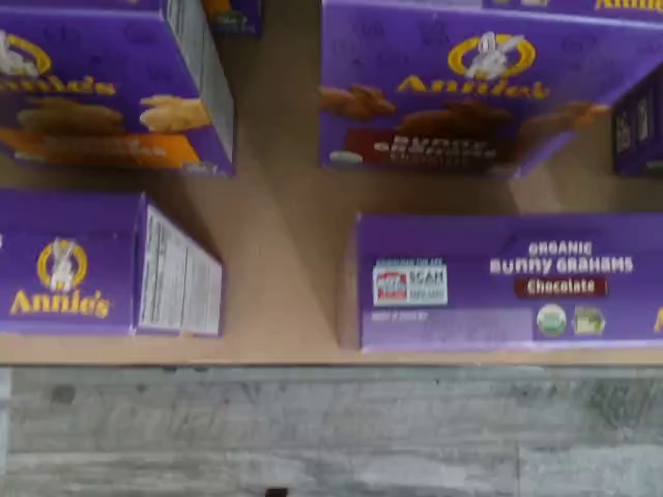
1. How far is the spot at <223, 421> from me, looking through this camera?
18.1 inches
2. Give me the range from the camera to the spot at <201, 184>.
16.2 inches
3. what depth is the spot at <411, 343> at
8.2 inches
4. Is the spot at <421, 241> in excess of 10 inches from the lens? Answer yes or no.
no
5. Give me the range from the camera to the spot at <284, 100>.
16.7 inches
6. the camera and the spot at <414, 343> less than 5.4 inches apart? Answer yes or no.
no
